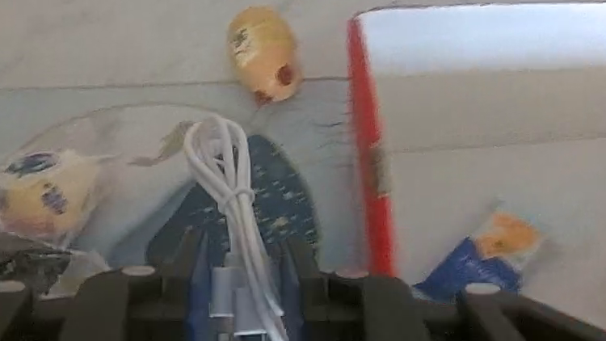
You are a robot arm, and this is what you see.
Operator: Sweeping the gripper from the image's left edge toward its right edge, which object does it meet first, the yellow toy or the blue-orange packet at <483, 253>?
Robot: The yellow toy.
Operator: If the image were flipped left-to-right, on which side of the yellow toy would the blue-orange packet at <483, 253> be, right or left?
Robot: Left.
